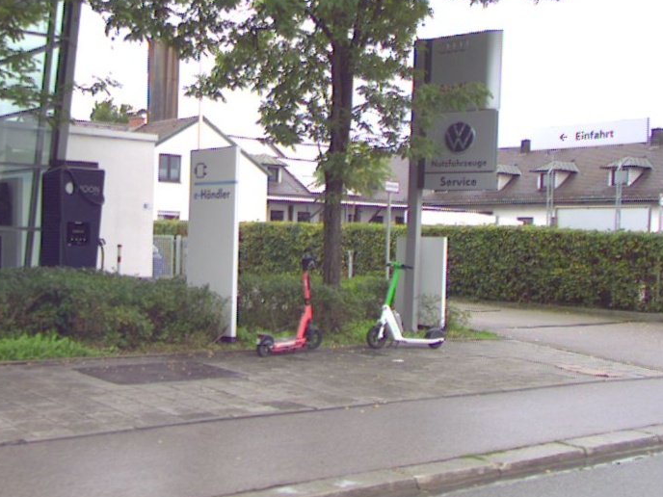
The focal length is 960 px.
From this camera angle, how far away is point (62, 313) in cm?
1179

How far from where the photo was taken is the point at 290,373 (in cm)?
1054

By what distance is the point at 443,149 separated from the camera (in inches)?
619

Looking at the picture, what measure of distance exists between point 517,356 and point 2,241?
30.8 ft

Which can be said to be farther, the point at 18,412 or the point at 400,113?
the point at 400,113

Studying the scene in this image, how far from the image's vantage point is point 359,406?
9.02m

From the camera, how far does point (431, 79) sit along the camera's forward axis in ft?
46.6

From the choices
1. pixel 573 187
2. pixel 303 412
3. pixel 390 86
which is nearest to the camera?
pixel 303 412

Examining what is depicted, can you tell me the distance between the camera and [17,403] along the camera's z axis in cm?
777

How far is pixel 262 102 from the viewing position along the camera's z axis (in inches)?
676

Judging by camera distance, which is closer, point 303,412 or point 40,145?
point 303,412

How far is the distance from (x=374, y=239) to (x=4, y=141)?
11.0 meters

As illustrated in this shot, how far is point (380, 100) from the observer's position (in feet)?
44.1

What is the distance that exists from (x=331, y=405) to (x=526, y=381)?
3.17m

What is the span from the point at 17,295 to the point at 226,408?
5.18 meters

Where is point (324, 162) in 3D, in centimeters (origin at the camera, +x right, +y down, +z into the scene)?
(-15, -122, 1426)

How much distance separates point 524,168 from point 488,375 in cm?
6235

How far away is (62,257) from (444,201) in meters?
59.7

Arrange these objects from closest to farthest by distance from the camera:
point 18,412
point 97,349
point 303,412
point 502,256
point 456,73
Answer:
point 18,412, point 303,412, point 97,349, point 456,73, point 502,256

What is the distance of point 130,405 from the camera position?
816cm

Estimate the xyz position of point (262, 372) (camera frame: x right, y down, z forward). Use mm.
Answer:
(-754, 1290, 10441)

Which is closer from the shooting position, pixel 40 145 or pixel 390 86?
pixel 390 86

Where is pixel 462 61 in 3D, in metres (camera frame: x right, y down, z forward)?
(1.99, -2.86, 16.02)
